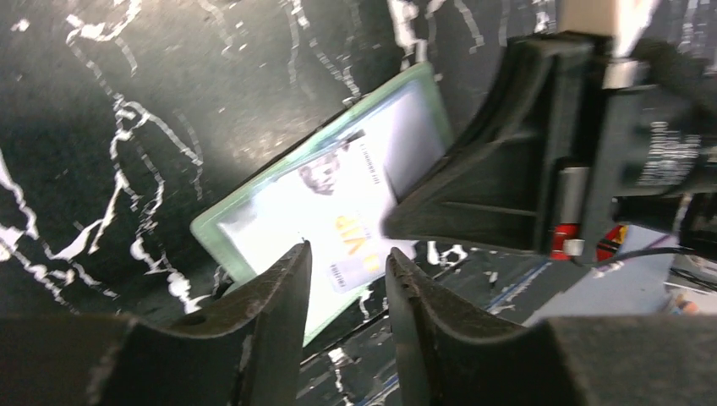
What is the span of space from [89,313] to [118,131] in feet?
0.266

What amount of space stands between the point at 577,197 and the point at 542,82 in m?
0.054

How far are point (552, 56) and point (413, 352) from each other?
0.421 feet

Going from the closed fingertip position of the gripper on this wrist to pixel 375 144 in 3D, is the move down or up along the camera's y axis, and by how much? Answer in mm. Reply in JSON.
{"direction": "up", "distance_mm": 52}

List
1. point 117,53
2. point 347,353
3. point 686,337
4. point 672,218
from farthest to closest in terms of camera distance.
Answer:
point 672,218, point 347,353, point 117,53, point 686,337

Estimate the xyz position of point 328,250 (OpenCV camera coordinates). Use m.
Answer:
(-0.013, 0.025, 0.210)

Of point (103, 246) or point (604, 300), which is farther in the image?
point (604, 300)

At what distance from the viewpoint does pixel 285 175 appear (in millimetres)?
188

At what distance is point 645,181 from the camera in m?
0.162

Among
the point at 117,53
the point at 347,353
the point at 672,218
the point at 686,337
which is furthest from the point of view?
the point at 672,218

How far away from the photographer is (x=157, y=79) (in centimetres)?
14.9

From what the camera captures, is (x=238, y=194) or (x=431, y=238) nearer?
(x=238, y=194)

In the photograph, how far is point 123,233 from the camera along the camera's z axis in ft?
0.517

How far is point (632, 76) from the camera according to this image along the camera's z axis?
13.1 centimetres

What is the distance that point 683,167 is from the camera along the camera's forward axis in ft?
0.513

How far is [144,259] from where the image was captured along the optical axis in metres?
0.165

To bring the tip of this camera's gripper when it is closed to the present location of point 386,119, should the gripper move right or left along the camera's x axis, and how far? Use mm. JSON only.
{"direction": "right", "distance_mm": 22}

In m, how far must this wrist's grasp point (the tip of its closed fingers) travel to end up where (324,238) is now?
0.058

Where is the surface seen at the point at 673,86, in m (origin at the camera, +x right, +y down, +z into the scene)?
(0.128, -0.048, 0.144)

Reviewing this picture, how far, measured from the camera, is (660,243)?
1.670 ft

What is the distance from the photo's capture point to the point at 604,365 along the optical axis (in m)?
0.031

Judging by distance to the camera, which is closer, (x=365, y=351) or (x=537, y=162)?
(x=537, y=162)

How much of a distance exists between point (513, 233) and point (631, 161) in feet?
0.198

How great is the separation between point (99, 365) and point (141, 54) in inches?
5.85

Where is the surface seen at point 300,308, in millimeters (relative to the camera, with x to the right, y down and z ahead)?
(-17, 34, 121)

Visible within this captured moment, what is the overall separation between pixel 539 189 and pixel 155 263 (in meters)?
0.182

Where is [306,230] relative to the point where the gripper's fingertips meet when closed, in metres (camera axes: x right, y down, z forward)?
(-0.022, -0.005, 0.050)
